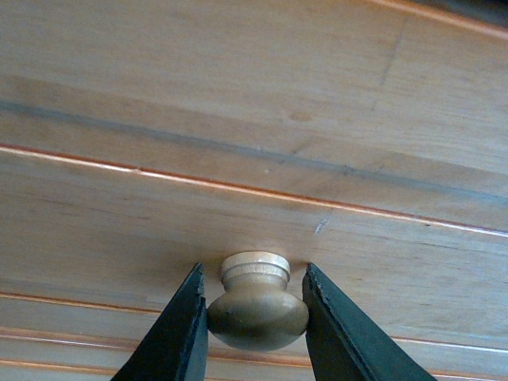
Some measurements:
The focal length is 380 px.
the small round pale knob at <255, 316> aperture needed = 20 mm
